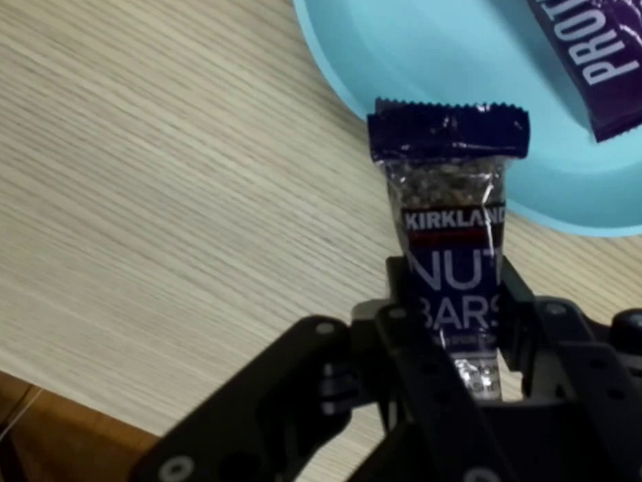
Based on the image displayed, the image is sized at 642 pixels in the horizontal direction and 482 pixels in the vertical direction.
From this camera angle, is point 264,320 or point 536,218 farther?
point 264,320

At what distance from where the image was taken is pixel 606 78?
0.16 meters

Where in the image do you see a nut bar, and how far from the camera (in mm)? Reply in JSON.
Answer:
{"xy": [452, 224], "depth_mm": 135}

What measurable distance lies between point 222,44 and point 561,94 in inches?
5.32

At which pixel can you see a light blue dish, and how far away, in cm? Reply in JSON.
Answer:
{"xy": [558, 179], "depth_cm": 20.5}

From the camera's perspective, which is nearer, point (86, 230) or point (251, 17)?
point (251, 17)

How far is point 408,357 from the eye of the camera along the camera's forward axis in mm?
102

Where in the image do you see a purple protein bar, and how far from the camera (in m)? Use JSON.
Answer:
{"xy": [633, 62], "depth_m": 0.156}

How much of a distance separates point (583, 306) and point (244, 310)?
166mm

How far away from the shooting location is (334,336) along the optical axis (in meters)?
0.12

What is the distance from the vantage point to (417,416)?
8.5cm

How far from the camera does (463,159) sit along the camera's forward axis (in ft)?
0.43

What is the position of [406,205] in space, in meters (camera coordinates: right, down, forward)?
(0.024, -0.010, 0.137)

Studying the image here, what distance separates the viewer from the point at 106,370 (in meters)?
0.28

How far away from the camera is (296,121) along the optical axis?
211 mm

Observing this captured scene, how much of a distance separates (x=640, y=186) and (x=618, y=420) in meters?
0.16

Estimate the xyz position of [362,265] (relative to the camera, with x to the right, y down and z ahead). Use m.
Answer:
(0.020, 0.011, 0.238)

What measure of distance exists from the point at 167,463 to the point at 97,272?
0.19 meters

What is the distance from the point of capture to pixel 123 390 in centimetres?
28.2

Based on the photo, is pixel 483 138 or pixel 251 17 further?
pixel 251 17
